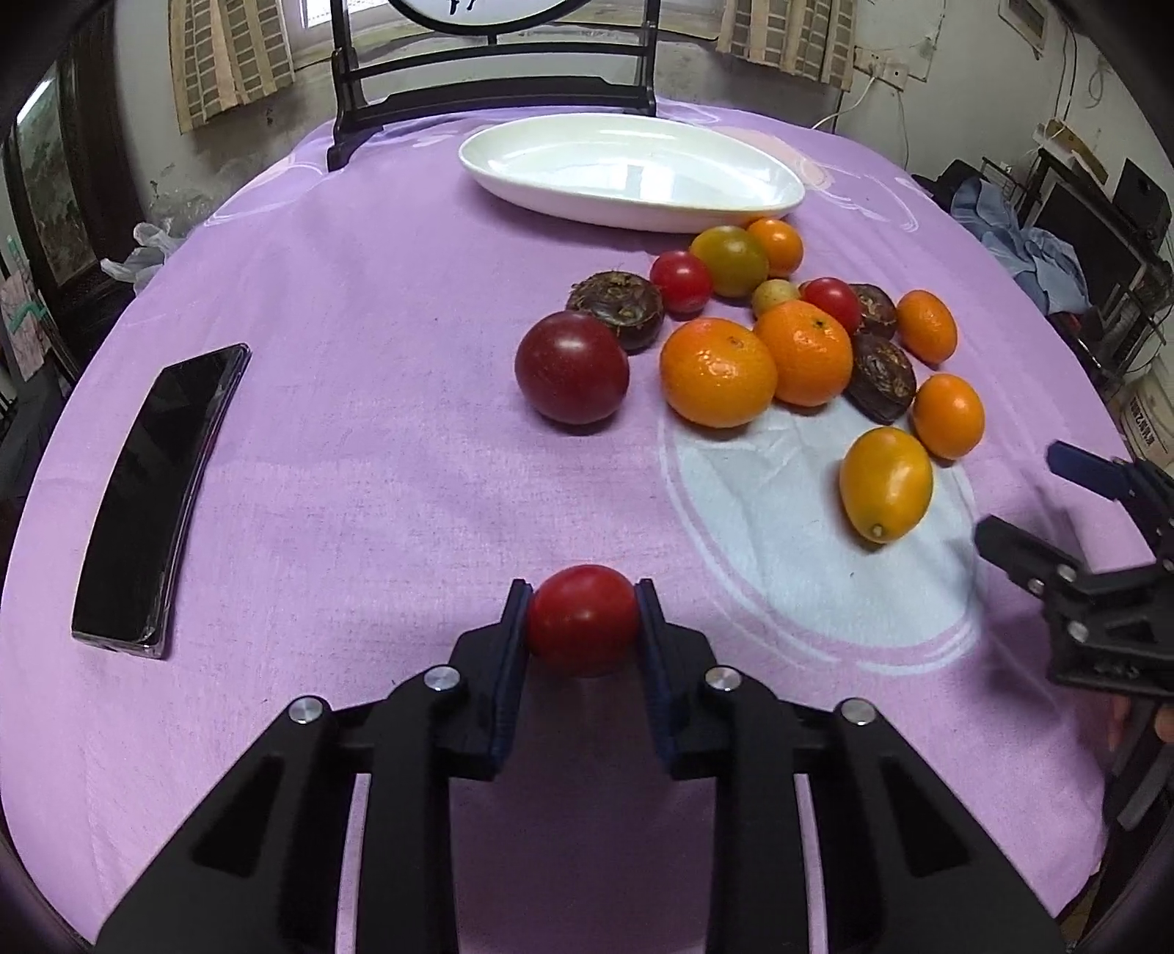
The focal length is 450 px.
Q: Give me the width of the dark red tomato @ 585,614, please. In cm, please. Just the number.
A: 3
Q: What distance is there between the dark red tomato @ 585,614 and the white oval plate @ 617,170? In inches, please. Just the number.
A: 13
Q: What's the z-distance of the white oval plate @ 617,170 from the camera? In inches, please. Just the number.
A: 12
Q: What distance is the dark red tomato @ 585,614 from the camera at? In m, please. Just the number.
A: 0.10
